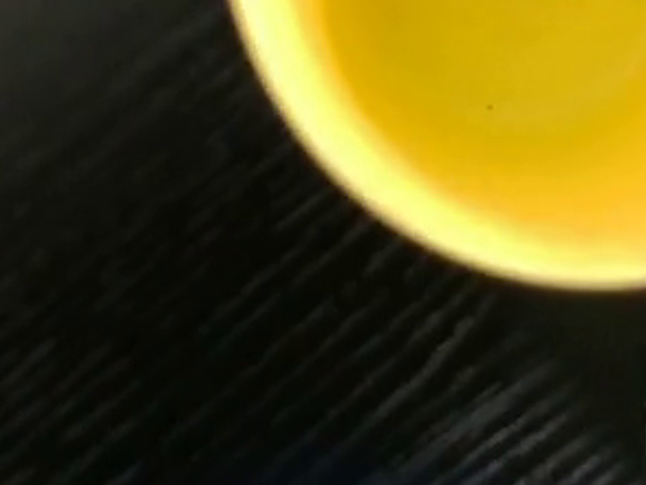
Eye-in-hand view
[request] I'm checking: the spot at (x=162, y=426) further than 32 centimetres from the camera?
A. No B. Yes
[reply] A.
[request] Give me the range from the camera to the spot at (x=510, y=144).
A. 33.4 centimetres B. 15.1 centimetres C. 49.7 centimetres D. 22.5 centimetres
[reply] D.
[request] Please report the distance between the lens and the spot at (x=433, y=272).
A. 24.0 centimetres B. 14.4 centimetres
[reply] A.
[request] Could you estimate how far the spot at (x=325, y=404) is from the camera?
A. 11.3 centimetres B. 51.9 centimetres C. 24.2 centimetres
[reply] C.
[request] Let me check the distance from the spot at (x=208, y=475) to the spot at (x=162, y=426).
[reply] 1.2 centimetres
[request] I'd like the distance from the camera to the spot at (x=477, y=151).
A. 22.2 centimetres B. 15.1 centimetres C. 48.5 centimetres D. 32.8 centimetres
[reply] A.
[request] What's the camera depth reading for the spot at (x=208, y=475)?
A. 17.3 centimetres B. 34.0 centimetres C. 24.3 centimetres D. 12.3 centimetres
[reply] C.
